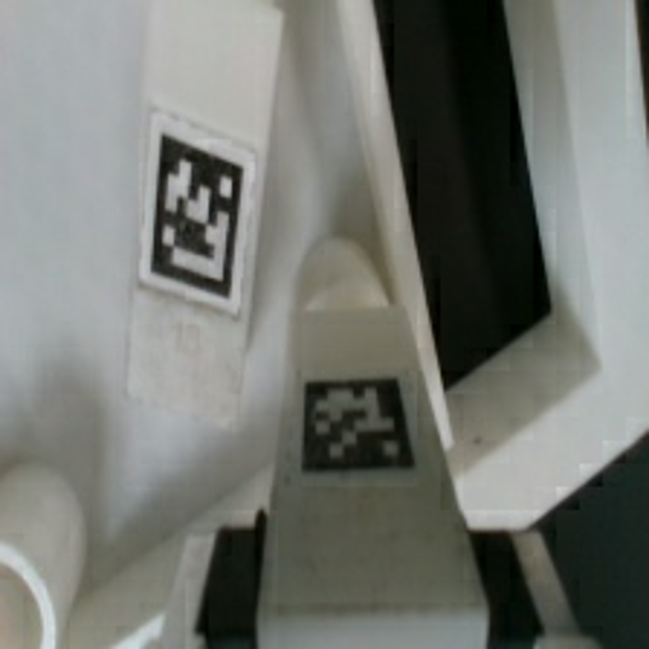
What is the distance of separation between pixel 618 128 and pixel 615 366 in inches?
1.59

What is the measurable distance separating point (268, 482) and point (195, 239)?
0.208 ft

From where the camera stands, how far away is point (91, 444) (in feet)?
0.515

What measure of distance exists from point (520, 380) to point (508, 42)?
2.43 inches

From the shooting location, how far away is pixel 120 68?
13.5 cm

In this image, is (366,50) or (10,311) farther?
(10,311)

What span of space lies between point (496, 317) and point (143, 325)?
0.117 m

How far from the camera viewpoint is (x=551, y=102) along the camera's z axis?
5.05 inches

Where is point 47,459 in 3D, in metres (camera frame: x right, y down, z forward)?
(-0.096, 0.027, 0.157)

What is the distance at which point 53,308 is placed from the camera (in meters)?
0.147

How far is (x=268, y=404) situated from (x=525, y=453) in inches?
3.31

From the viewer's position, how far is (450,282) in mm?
159

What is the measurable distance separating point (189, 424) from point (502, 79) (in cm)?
12.2

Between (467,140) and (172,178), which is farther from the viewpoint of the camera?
(467,140)

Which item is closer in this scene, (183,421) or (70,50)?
(70,50)

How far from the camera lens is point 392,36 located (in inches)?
5.57

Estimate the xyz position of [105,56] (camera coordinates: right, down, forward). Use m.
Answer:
(-0.065, -0.043, 0.134)

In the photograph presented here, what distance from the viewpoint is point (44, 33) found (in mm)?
132

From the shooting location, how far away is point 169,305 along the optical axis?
12.0 cm

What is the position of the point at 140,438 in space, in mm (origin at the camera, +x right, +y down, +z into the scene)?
(-65, 23, 158)

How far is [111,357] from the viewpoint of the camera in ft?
0.498
